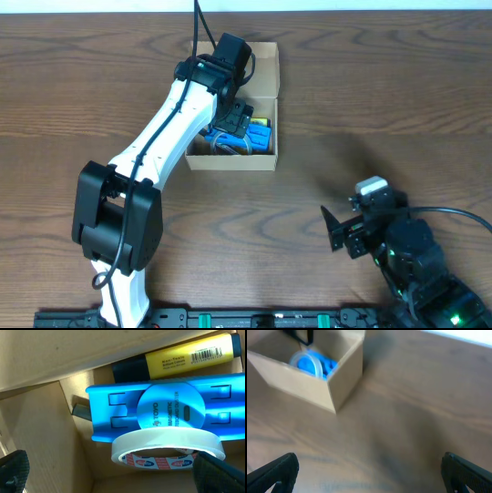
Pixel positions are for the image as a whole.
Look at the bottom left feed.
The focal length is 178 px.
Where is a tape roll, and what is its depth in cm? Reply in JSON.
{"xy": [167, 444], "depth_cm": 11.4}
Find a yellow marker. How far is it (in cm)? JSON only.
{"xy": [189, 354], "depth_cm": 15.4}
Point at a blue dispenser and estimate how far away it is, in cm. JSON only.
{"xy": [179, 409], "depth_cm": 13.5}
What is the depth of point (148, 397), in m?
0.14
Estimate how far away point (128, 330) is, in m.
0.08
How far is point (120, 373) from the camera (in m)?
0.16
